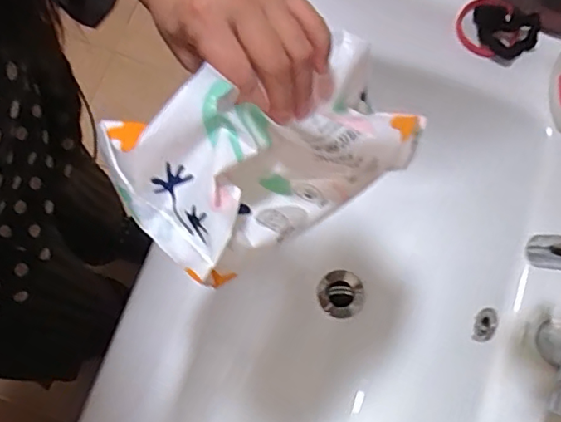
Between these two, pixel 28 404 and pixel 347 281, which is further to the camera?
pixel 28 404

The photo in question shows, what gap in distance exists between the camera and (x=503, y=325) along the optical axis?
1.842 ft

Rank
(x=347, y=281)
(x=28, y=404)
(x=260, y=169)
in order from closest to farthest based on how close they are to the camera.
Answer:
(x=260, y=169)
(x=347, y=281)
(x=28, y=404)

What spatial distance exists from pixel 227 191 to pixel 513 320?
1.313ft

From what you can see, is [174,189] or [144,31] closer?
[174,189]

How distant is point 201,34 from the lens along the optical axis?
306 mm

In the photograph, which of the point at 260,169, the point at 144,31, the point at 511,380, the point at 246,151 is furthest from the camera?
the point at 144,31

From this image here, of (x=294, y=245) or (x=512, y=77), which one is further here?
(x=294, y=245)

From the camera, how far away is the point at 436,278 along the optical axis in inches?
26.64

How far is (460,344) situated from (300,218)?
16.14 inches

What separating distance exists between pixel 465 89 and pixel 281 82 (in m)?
0.36

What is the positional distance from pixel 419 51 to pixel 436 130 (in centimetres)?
9.1

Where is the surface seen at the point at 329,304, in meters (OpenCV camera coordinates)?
(0.063, 0.119, 0.700)

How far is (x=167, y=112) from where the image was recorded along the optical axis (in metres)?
0.28

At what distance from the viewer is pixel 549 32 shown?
23.96 inches

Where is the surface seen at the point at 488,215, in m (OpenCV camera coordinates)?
(0.243, 0.005, 0.645)

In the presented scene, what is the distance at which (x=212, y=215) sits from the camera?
270 millimetres

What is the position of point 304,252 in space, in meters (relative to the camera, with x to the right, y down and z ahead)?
(0.031, 0.054, 0.719)

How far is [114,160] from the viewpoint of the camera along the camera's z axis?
0.29 metres

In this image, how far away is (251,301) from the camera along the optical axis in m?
0.69

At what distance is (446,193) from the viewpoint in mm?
662

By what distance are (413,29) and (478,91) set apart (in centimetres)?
10.0

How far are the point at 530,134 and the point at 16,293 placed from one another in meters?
0.52
